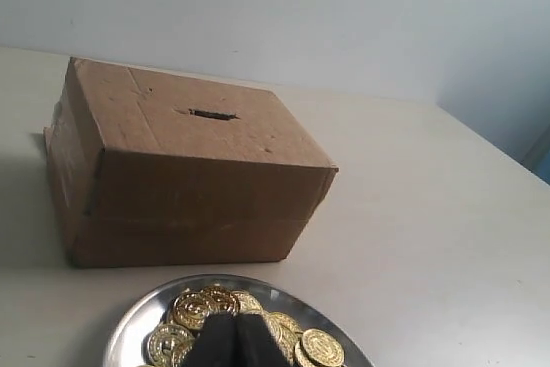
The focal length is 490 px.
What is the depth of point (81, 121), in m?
0.35
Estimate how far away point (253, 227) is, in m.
0.41
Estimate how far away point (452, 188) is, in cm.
74.6
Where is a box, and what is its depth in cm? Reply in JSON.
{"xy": [187, 180], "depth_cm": 34.2}
